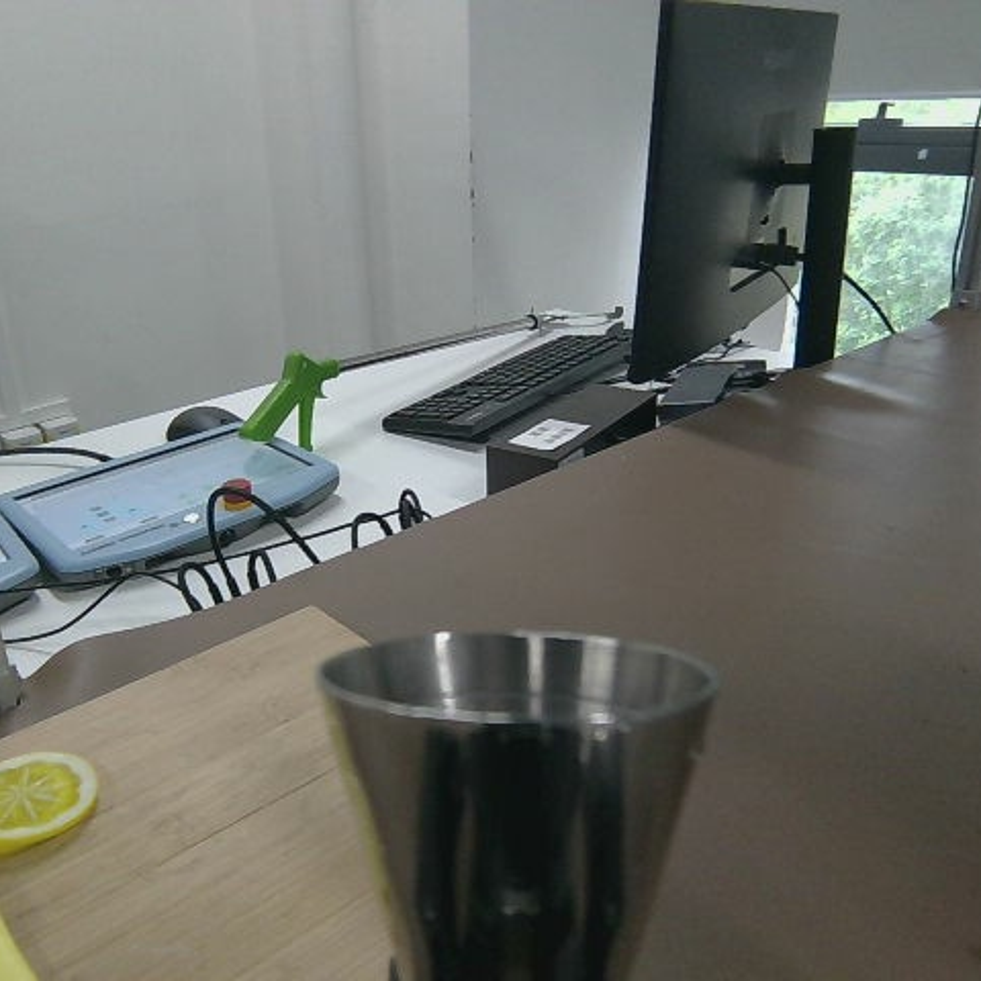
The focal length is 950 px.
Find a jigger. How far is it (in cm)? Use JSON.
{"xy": [516, 765], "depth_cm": 14.9}
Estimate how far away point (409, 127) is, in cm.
233.0
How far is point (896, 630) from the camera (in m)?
0.538
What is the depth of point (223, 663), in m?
0.510
